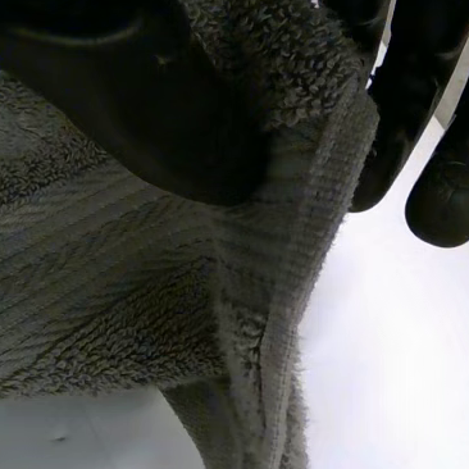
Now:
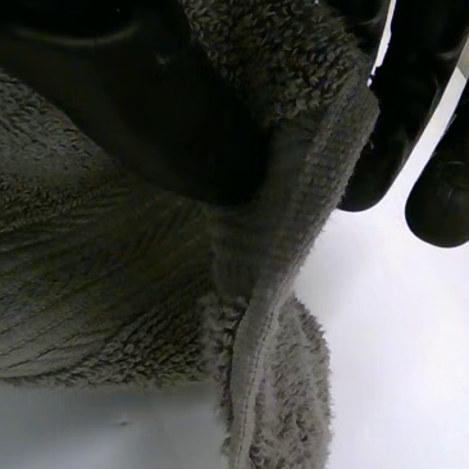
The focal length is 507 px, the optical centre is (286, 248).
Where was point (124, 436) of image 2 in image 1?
[62, 451]
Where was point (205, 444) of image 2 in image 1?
[145, 454]
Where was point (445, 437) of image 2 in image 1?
[391, 436]
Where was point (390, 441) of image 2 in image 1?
[335, 443]
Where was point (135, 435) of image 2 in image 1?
[73, 449]
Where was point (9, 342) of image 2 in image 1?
out of view
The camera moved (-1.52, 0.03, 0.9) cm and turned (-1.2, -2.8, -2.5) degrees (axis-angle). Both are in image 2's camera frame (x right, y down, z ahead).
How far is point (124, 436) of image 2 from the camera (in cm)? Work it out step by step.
Same point in image 1: (62, 451)
Lens distortion: small
Corrected for the turn = (62, 451) rotated by (1.2, 2.8, 2.5) degrees = (85, 426)
Parallax in x = 85 - 124 = -39 px
Pixels from centre = 85 - 286 = -201 px
Depth = (focal length × move right - pixels from centre × move ahead) / parallax = (507 × (-1.52) - (-201) × 0.9) / (-39) = (-770.64 - (-180.9)) / (-39) = -589.74 / (-39) = 15.1 cm
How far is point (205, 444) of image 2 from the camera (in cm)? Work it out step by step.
Same point in image 1: (145, 454)
Lens distortion: small
Corrected for the turn = (145, 454) rotated by (1.2, 2.8, 2.5) degrees = (164, 434)
Parallax in x = 164 - 205 = -41 px
Pixels from centre = 164 - 286 = -122 px
Depth = (focal length × move right - pixels from centre × move ahead) / parallax = (507 × (-1.52) - (-122) × 0.9) / (-41) = (-770.64 - (-109.8)) / (-41) = -660.84 / (-41) = 16.1 cm
